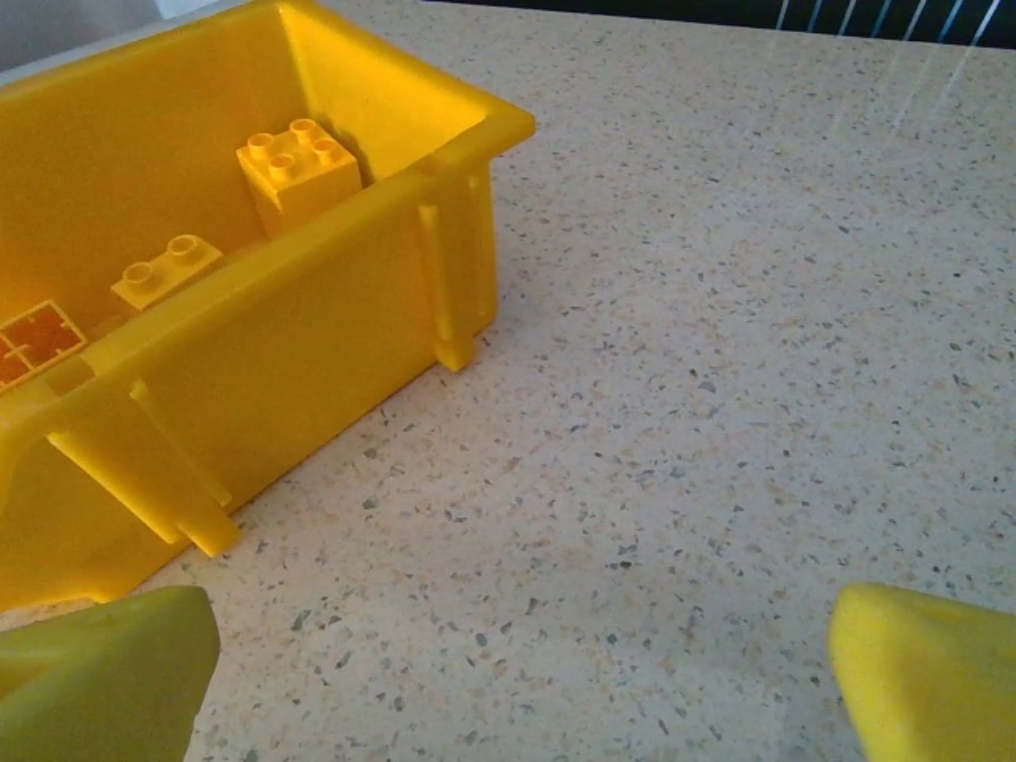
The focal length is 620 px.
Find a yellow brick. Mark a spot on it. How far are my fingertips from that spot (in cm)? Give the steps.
Where the fingertips would meet: at (519, 618), depth: about 9.3 cm
Yellow brick: at (297, 170), depth: about 21.1 cm
Ahead = object depth - fingertip depth = 21.1 - 9.3 = 11.8 cm
Right of the fingertips: about -7.4 cm
Down from the fingertips: about -10.9 cm
Total distance = sqrt(ahead^2 + right^2 + down^2) = sqrt(11.8^2 + (-7.4)^2 + (-10.9)^2) = 17.7 cm
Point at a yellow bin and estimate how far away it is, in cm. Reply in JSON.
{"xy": [156, 405], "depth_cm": 12.3}
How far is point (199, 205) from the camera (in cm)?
21.4
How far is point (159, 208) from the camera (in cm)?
20.4
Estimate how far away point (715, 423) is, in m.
0.196
